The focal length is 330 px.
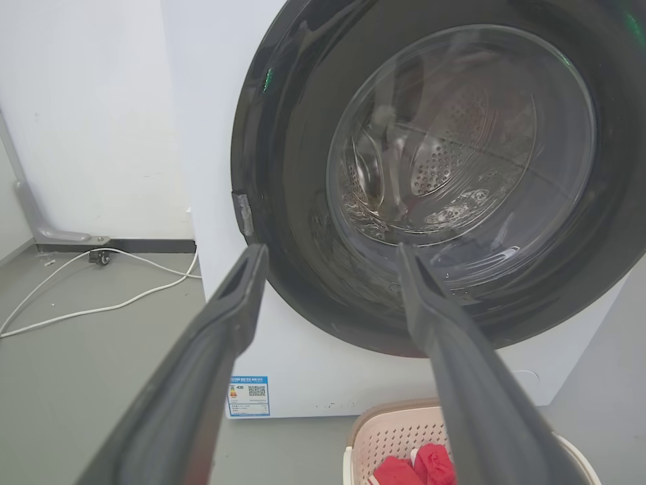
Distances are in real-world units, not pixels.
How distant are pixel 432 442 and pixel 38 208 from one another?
1.247 metres

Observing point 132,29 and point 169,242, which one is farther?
point 169,242

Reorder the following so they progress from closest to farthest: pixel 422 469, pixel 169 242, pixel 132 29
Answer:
pixel 422 469
pixel 132 29
pixel 169 242

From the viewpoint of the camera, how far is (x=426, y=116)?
0.372 metres

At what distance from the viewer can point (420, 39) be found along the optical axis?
29.6cm

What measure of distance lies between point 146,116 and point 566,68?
3.124 feet

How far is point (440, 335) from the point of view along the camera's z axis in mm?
72

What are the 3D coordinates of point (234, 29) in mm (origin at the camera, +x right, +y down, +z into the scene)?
(-81, -194, 293)

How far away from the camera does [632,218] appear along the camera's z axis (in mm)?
360

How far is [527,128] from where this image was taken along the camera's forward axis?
0.372 meters

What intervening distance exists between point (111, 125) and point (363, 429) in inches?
38.14

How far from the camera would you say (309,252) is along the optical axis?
0.393 meters

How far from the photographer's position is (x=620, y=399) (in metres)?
0.647

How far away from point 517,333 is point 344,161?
33.4 centimetres

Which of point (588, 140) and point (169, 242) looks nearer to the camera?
point (588, 140)

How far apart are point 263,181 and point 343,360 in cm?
32.3

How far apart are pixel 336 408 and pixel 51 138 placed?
1.029 metres

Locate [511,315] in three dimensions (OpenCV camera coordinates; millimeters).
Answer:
(256, 100, 436)

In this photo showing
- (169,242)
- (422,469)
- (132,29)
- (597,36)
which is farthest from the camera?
(169,242)

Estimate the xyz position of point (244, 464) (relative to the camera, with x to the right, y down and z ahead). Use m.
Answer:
(-0.132, 0.372, 0.559)

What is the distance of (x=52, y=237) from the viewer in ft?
3.455

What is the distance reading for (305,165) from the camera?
34.8 centimetres

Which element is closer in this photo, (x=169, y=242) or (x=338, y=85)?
(x=338, y=85)
